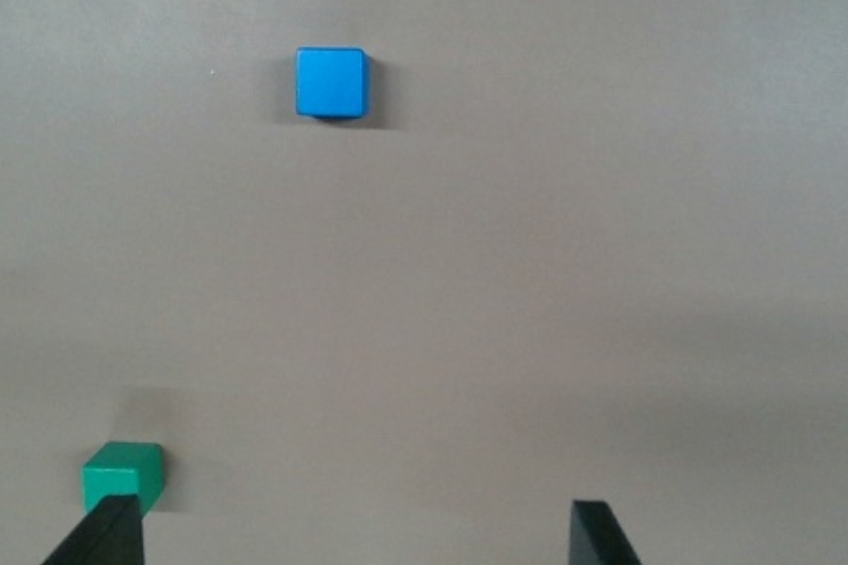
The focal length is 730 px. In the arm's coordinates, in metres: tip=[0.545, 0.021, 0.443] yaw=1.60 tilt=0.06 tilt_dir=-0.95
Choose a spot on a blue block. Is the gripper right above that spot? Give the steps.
Blue block: pixel (332, 80)
Where the gripper would land: (421, 243)
Error right in the image ~ -0.062 m
Error up in the image ~ 0.129 m
Image right, in the arm's axes = (cos(yaw), sin(yaw)) = (cos(1.60), sin(1.60)) = (-0.029, 1.000)
Image up, in the arm's axes = (-sin(yaw), cos(yaw)) = (-1.000, -0.029)
Move = error right * image right + error up * image up = -0.062 * (-0.029, 1.000) + 0.129 * (-1.000, -0.029) = (-0.127, -0.066) m
New position = tip + move = (0.545, 0.021) + (-0.127, -0.066) = (0.418, -0.045) m
Distance to move = sqrt((-0.127)**2 + (-0.066)**2) = 0.143 m
Lined up (within 0.02 m)? 0.143 >= 0.02, so no
